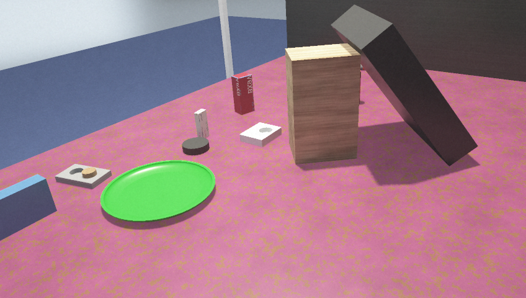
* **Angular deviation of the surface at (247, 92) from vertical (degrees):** 0
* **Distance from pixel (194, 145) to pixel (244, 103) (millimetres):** 180
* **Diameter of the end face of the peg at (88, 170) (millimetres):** 21
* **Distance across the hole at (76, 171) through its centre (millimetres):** 21
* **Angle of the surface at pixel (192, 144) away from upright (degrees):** 90
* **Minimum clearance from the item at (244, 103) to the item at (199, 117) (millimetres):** 107
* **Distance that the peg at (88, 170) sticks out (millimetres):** 8
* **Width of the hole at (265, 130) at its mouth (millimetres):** 24
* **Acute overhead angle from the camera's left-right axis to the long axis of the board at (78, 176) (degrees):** 23
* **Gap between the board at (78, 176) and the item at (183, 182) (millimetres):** 29
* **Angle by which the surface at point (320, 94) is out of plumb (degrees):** 0
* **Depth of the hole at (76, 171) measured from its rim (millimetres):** 8
